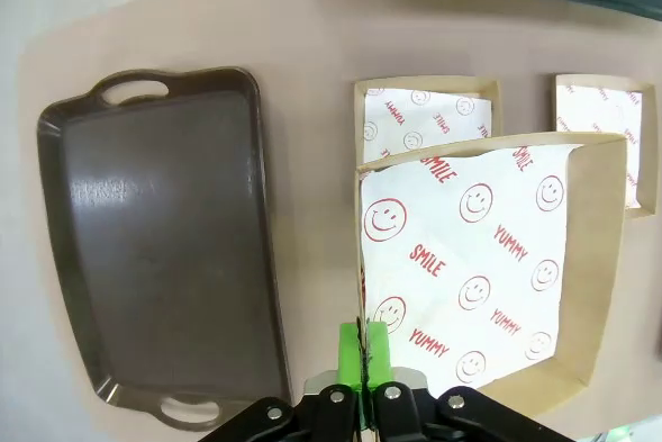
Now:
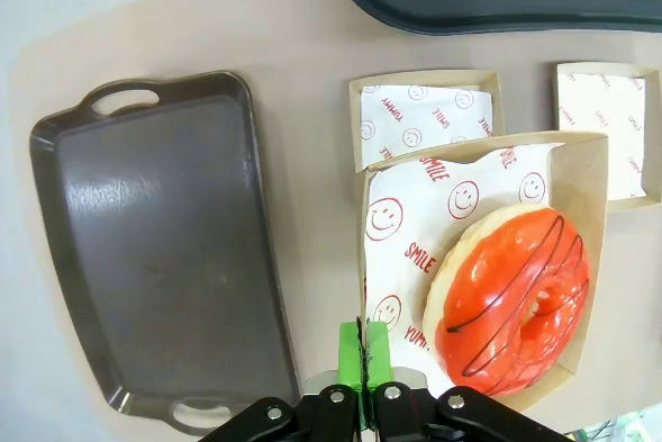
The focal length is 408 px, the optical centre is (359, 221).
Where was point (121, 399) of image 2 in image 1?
[110, 390]
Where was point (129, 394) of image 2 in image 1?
[118, 385]
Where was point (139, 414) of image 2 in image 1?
[127, 406]
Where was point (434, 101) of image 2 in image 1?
[435, 106]
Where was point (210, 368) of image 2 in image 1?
[202, 362]
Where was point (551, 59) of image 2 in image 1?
[550, 70]
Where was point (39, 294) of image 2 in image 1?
[35, 280]
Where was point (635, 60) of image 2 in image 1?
[633, 74]
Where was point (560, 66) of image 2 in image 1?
[559, 77]
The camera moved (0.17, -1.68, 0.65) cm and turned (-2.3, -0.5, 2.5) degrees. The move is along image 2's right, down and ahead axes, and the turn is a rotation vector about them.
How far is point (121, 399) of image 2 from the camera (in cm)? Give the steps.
Match in image 1: (110, 390)
Lens distortion: too large to triangulate
Depth ≈ 45.5 cm
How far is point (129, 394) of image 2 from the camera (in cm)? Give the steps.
Match in image 1: (118, 385)
Lens distortion: too large to triangulate
Depth ≈ 46.0 cm
